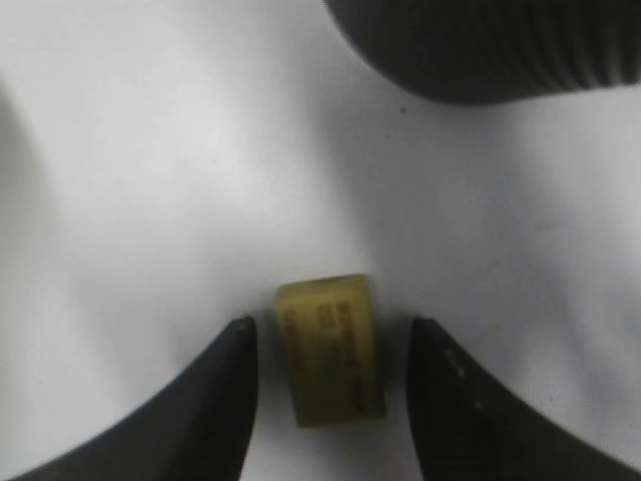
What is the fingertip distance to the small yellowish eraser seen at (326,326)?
Around 1.5 cm
